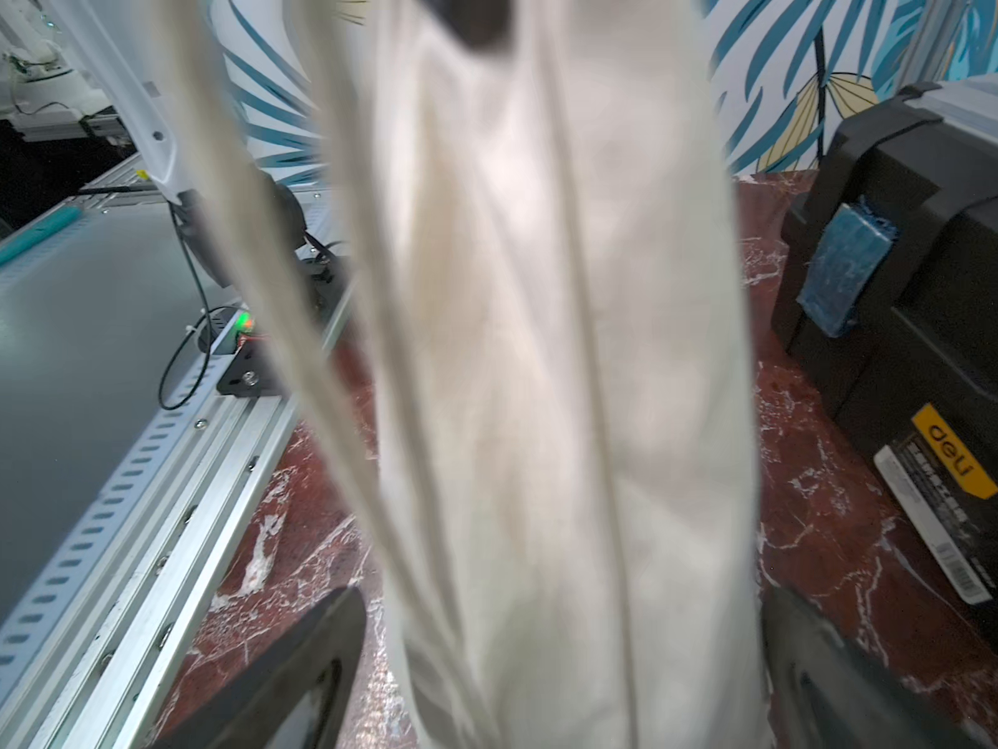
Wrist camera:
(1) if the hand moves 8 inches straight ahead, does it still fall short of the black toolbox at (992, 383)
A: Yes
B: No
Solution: B: No
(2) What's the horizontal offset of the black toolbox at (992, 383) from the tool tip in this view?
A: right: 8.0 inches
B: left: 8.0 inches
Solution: A: right: 8.0 inches
